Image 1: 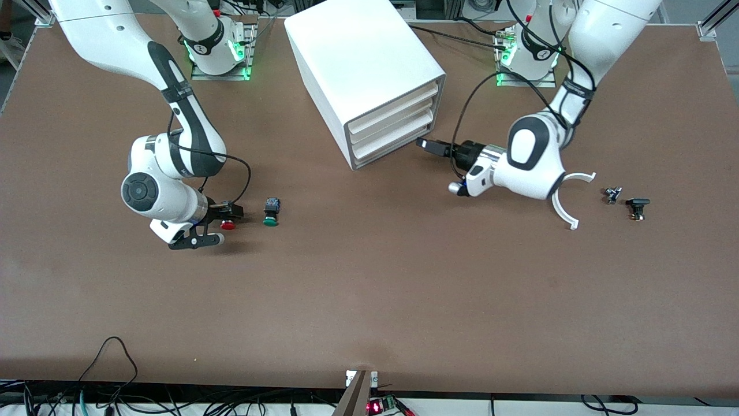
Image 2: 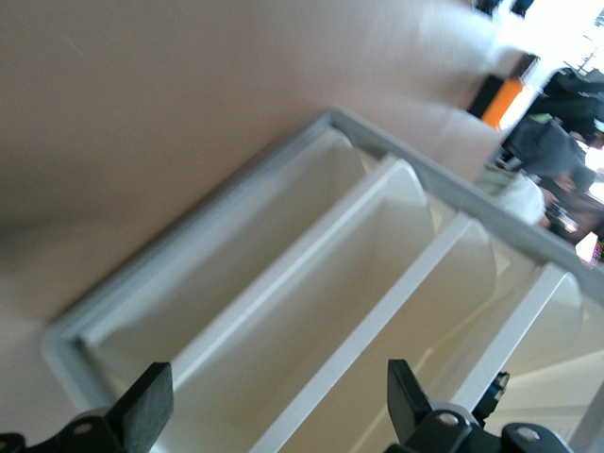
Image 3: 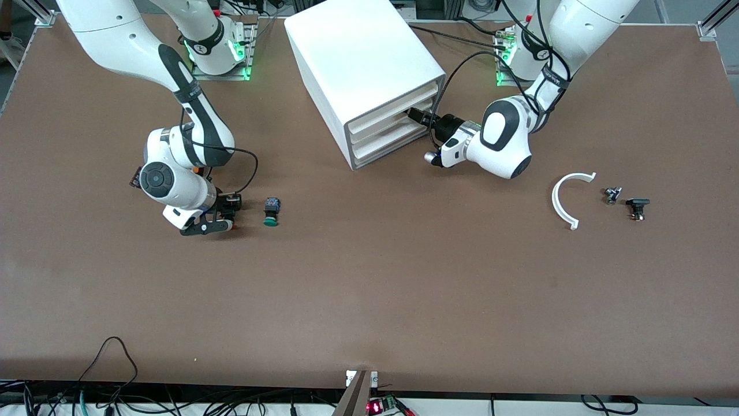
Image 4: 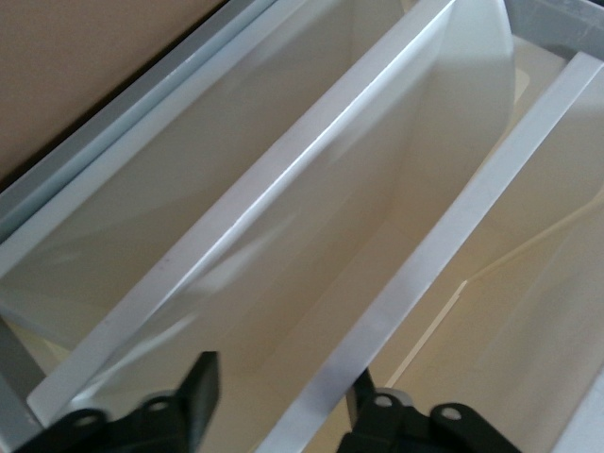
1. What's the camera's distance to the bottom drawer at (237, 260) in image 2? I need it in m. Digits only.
0.292
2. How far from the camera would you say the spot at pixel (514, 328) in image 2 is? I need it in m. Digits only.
0.216
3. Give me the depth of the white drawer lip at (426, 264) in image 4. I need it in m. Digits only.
0.132
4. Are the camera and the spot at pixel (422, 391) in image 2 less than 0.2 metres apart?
Yes
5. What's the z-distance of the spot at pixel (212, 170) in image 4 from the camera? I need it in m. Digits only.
0.213
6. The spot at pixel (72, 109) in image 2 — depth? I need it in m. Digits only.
0.170
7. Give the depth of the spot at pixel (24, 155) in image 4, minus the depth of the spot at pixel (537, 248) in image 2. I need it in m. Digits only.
-0.102
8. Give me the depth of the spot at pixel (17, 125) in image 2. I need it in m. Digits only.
0.158
